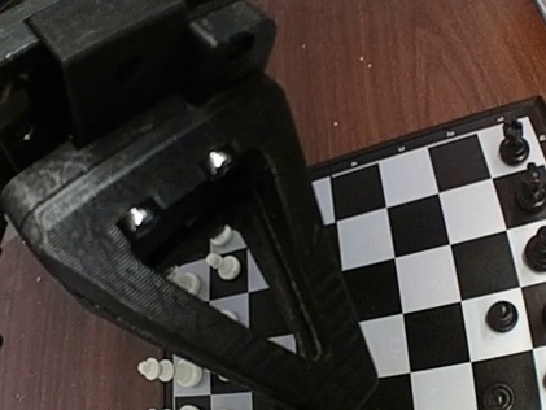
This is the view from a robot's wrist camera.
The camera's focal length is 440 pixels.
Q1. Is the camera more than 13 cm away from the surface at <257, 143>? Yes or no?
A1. No

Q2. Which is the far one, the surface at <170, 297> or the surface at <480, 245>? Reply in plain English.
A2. Looks like the surface at <480, 245>.

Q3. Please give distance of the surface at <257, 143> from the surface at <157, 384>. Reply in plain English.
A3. Roughly 26.8 cm.

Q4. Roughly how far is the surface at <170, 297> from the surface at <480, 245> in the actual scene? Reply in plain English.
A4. Somewhere around 18.0 cm.

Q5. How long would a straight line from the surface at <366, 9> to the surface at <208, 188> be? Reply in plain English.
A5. Around 31.8 cm.

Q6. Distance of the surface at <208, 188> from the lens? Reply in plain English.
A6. 9.4 cm, roughly.

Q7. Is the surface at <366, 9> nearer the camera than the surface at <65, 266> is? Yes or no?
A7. No

